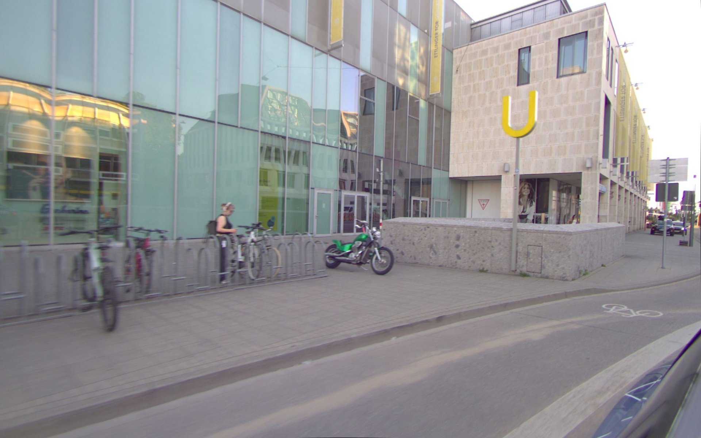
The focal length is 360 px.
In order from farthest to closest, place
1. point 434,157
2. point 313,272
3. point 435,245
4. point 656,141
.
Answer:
point 656,141
point 434,157
point 435,245
point 313,272

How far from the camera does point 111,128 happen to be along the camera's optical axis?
12.1 metres

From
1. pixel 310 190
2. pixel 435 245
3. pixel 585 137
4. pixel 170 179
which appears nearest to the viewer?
pixel 435 245

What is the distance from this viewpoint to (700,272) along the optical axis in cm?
1080

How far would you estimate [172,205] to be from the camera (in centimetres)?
1310

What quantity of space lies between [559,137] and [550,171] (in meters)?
2.16

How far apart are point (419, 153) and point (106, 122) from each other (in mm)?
18581

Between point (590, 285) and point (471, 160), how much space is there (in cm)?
2134

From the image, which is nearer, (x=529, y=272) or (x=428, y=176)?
(x=529, y=272)

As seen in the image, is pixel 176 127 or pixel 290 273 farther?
pixel 176 127

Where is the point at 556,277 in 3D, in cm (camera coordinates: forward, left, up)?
(822, -479, -136)

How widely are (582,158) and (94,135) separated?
167 feet

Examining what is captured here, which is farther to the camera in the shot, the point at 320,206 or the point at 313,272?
the point at 320,206

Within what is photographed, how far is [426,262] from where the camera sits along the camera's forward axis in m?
10.5

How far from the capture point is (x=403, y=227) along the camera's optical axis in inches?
435

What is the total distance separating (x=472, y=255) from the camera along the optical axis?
957 cm

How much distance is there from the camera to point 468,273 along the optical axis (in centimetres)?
881

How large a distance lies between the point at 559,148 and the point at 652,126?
36.2 m

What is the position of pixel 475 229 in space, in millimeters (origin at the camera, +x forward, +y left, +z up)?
(9550, -3423, -373)

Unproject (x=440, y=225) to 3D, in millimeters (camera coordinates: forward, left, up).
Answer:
(10229, -2674, -274)

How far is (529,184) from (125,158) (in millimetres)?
26564

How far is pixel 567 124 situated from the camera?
75.9 feet

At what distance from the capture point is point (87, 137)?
4471 cm
